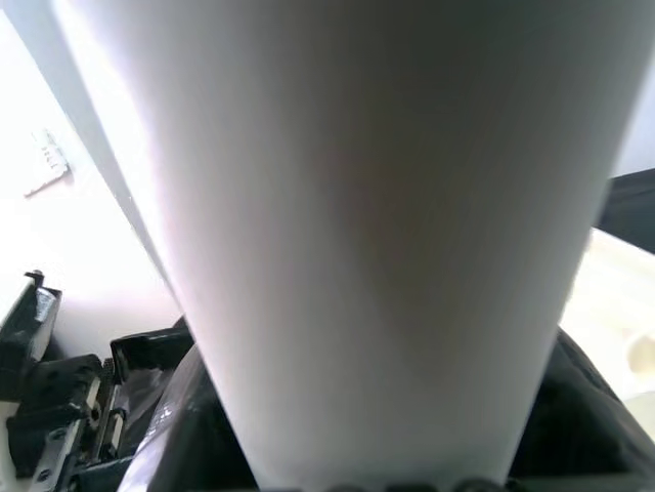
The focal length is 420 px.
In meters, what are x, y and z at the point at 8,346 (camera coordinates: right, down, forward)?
(-0.122, 0.041, 0.159)

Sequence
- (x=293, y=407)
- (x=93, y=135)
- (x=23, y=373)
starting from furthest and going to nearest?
(x=93, y=135) > (x=23, y=373) > (x=293, y=407)

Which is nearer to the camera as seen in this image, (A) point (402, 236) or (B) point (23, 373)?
(A) point (402, 236)

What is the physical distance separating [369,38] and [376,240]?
0.019 m

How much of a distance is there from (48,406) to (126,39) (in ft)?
0.591

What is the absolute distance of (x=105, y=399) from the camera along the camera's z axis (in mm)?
185

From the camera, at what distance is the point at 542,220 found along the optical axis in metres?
0.045

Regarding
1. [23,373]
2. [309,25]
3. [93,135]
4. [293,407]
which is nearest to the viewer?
[309,25]

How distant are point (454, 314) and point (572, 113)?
2.4 centimetres

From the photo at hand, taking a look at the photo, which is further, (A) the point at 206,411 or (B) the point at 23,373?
(B) the point at 23,373

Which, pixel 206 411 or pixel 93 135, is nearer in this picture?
pixel 206 411

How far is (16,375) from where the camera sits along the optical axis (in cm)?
16.4

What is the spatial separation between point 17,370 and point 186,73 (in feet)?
0.590

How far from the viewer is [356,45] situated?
3.4cm

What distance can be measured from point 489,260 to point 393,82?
0.022 meters

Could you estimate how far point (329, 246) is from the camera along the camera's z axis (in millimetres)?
43

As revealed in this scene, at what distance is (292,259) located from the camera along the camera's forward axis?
44 millimetres

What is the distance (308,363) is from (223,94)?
32 millimetres

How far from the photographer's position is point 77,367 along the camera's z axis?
0.179 m

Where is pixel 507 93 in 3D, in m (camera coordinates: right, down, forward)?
(0.016, -0.013, 0.037)

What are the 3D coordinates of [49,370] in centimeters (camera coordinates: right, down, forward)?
(-11.7, 5.5, 17.4)

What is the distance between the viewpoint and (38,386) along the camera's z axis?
169 millimetres

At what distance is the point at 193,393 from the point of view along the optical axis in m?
0.063
